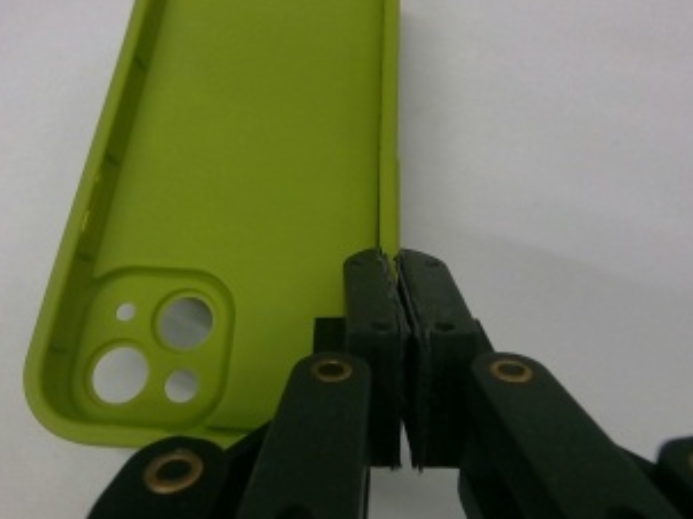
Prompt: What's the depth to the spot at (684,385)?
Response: 126 mm

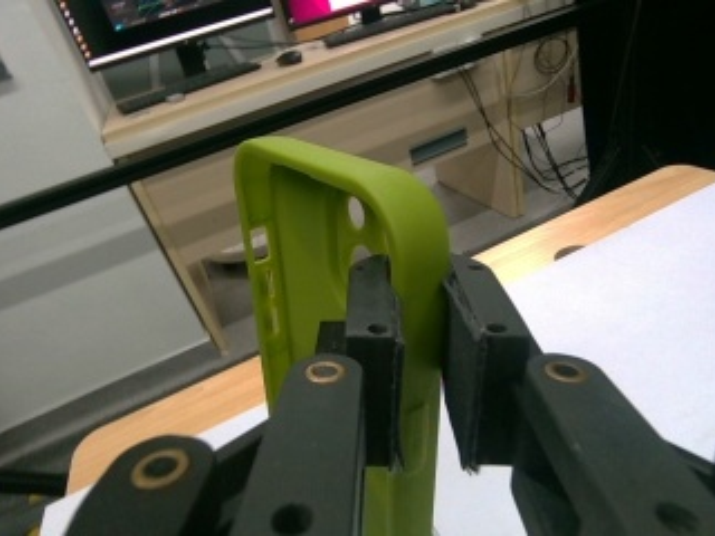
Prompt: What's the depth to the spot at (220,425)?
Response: 418 mm

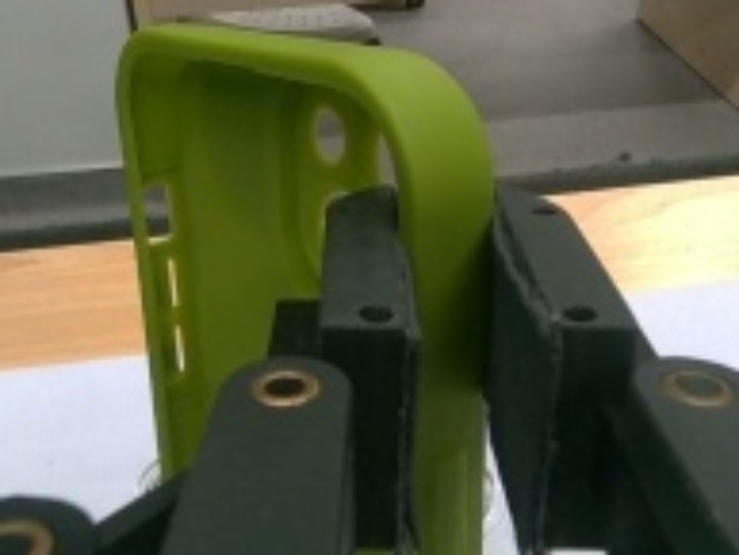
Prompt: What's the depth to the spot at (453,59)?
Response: 1892 mm

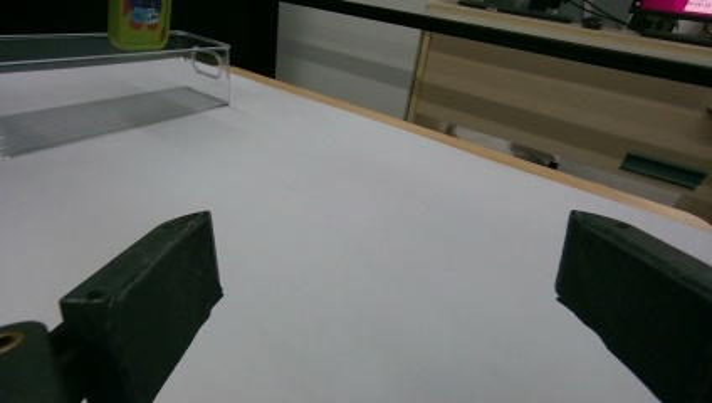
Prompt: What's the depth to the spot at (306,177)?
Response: 339 mm

